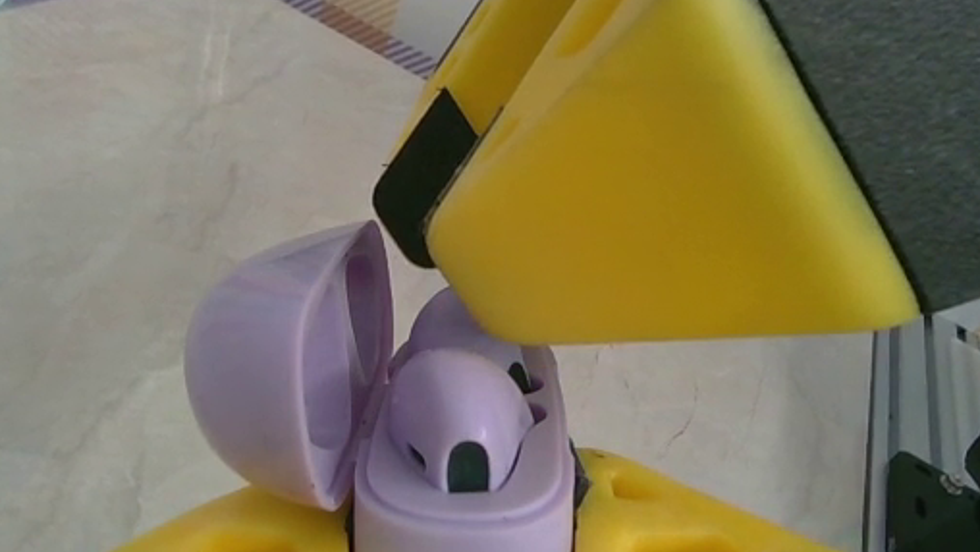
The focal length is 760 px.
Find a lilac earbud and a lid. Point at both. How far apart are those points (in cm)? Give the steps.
Lilac earbud: pixel (462, 417), depth ≈ 6.4 cm
Lid: pixel (290, 336), depth ≈ 6.2 cm
Difference across the image ≈ 1.6 cm
Depth difference = 6.4 - 6.2 = 0.2 cm
Total distance = √(difference across the image² + depth difference²) = √(1.6² + 0.2²) = 1.6 cm
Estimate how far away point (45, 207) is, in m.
0.444
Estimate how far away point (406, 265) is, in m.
0.500
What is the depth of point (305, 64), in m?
0.670
